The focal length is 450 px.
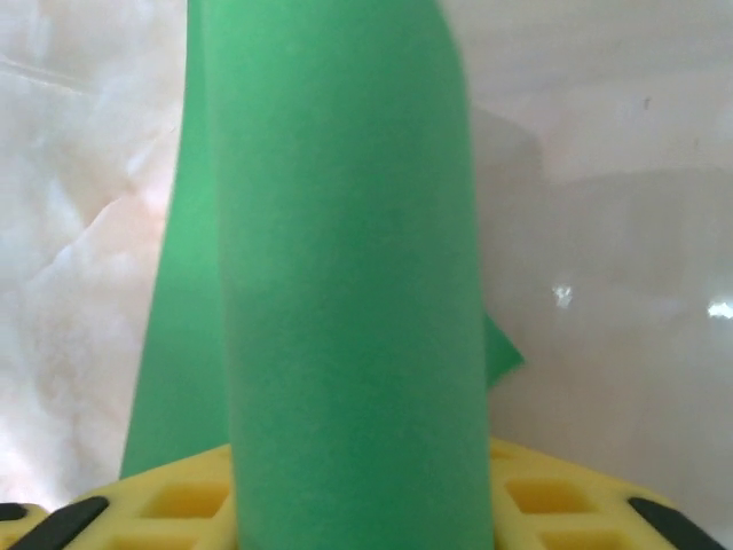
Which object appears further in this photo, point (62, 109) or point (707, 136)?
point (62, 109)

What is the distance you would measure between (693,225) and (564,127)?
0.028m

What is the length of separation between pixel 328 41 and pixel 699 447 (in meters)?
0.091

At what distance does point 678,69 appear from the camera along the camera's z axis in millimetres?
76

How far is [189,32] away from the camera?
0.410ft

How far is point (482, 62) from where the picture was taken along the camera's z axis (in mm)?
91

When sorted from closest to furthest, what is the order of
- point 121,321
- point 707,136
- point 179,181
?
point 707,136 → point 179,181 → point 121,321

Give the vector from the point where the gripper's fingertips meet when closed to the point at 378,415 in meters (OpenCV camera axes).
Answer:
(0.001, -0.020, -0.042)

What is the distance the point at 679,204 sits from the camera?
0.256ft

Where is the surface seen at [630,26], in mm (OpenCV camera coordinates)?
(47, -45, 79)

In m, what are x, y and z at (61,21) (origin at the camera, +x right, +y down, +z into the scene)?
(-0.103, -0.087, 0.150)

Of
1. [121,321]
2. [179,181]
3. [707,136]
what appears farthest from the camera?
[121,321]

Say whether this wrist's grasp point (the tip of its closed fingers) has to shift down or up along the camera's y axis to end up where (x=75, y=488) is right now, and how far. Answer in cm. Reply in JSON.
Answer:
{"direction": "down", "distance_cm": 4.6}

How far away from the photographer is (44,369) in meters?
0.175

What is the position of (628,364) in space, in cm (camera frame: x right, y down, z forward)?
(4.9, 1.6, 8.4)

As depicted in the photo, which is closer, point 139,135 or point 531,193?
point 531,193

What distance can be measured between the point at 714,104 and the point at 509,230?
0.039 m

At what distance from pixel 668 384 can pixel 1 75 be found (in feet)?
0.766

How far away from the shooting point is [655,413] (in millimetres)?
83

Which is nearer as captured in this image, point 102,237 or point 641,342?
point 641,342

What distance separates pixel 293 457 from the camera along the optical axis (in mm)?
52

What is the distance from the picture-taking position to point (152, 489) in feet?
0.217

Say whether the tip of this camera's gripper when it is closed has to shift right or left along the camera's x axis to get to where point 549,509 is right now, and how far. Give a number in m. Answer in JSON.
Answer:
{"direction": "right", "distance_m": 0.028}

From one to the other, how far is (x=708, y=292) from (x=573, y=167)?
3.2 cm

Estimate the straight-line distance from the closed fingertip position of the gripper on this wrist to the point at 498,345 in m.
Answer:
0.034

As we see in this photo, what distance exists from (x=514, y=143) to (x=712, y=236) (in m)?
0.038

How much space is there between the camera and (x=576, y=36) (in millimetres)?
83
